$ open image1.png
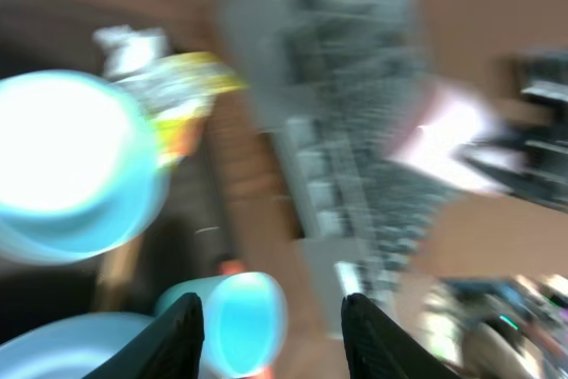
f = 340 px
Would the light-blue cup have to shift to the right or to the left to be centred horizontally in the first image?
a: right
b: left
a

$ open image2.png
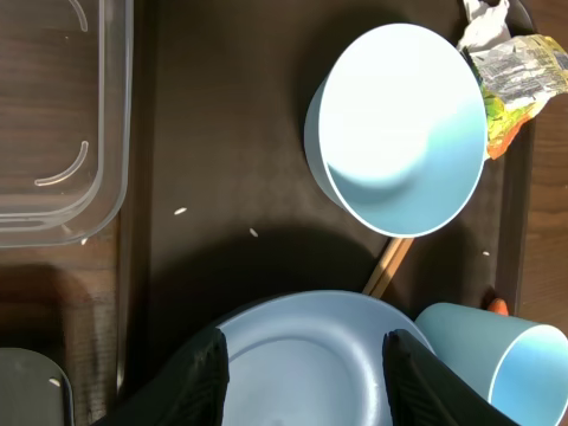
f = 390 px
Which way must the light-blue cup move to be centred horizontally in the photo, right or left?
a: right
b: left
b

